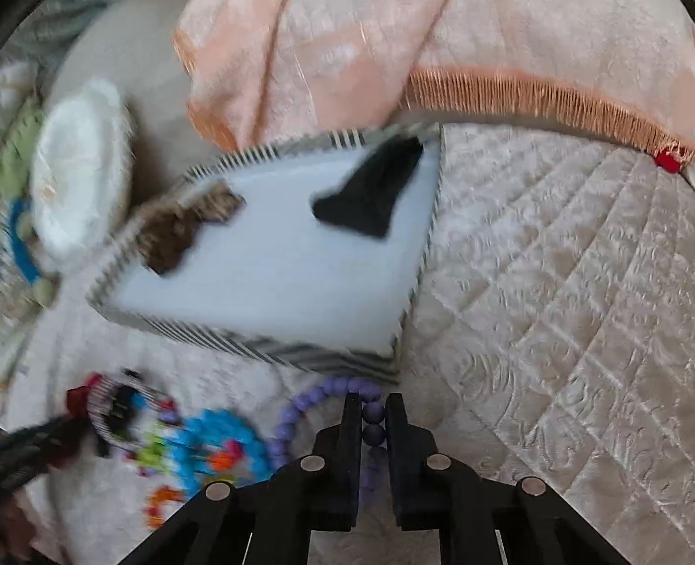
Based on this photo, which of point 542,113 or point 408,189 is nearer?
point 408,189

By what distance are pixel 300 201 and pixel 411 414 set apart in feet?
0.691

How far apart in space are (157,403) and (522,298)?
9.37 inches

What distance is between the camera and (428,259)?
0.194 meters

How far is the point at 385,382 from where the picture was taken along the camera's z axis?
0.461 ft

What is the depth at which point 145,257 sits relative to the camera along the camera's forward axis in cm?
26.8

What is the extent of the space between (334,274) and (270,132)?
0.969ft

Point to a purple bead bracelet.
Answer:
(313, 399)

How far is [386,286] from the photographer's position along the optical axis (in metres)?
0.181

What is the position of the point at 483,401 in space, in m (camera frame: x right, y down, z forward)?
(0.063, 0.054, 0.125)

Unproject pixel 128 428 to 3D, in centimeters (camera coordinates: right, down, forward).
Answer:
(-16.5, 9.8, 16.4)

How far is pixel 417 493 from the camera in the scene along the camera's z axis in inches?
2.45

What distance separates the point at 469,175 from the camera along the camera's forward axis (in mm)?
246

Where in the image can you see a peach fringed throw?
(413, 47)

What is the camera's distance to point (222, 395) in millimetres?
167

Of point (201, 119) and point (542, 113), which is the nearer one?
point (542, 113)

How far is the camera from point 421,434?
0.287ft

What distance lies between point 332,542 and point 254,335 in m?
0.103

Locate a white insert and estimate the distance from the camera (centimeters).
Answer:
(274,261), 22.7 centimeters

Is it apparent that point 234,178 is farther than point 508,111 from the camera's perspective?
Yes
